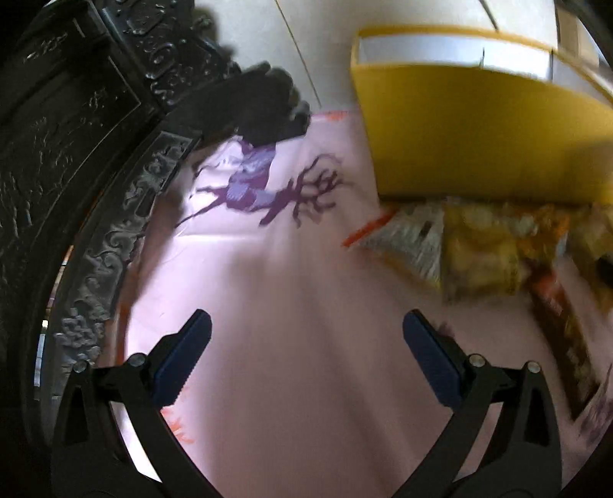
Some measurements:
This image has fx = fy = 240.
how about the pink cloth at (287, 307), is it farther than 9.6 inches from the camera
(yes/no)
no
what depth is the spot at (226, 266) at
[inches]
8.4
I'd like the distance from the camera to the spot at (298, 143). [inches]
11.5
